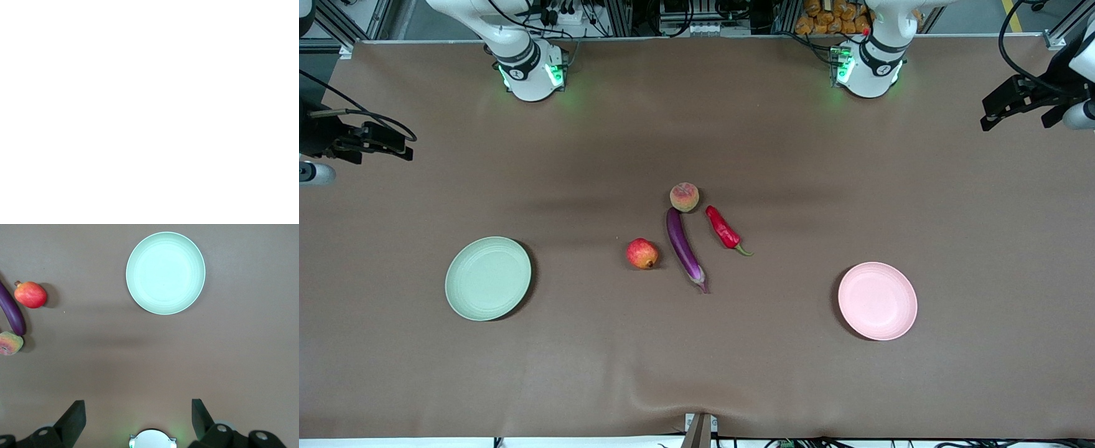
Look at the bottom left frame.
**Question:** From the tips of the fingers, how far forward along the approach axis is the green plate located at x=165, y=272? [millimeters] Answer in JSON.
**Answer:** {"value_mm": 389}

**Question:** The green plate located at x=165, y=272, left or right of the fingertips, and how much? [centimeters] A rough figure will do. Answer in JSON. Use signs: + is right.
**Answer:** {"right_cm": 6}

